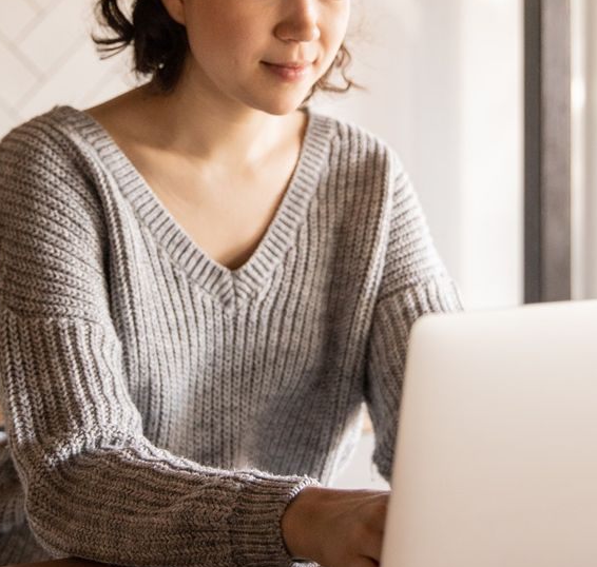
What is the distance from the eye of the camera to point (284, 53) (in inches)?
54.7

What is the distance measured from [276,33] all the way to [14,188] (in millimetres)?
301

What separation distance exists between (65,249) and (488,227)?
1871 mm

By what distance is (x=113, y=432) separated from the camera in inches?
49.2

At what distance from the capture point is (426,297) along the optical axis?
1.52 meters

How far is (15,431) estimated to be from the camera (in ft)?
4.18

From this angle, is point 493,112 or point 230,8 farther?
point 493,112

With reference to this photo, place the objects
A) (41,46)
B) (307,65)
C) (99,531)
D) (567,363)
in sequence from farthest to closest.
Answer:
(41,46), (307,65), (99,531), (567,363)

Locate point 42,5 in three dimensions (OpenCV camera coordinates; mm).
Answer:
(-483, -525, 2669)

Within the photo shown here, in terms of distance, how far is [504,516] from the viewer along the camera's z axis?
2.74ft

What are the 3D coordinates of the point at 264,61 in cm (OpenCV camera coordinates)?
(-3, -22, 140)

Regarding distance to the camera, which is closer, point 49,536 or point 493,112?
point 49,536

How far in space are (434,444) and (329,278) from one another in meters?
0.75

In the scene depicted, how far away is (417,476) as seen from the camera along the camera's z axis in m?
0.80

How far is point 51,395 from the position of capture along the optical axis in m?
1.26

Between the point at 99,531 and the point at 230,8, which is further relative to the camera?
the point at 230,8

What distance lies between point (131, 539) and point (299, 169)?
0.55 meters

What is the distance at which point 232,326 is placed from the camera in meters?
1.50

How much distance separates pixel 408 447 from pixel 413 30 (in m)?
2.29

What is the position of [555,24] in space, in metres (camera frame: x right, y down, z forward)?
(0.53, -0.53, 2.92)

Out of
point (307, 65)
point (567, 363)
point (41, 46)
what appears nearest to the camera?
point (567, 363)

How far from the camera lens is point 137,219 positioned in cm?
145

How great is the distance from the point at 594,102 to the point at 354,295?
1.79m
